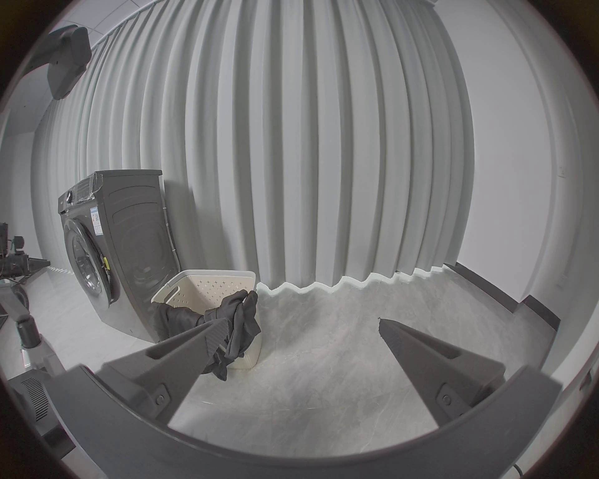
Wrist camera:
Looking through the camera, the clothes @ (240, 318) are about 407 millimeters away.
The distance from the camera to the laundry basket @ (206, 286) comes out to 666 millimeters.
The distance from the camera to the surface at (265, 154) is 789 millimeters.
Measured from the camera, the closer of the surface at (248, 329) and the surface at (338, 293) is the surface at (248, 329).
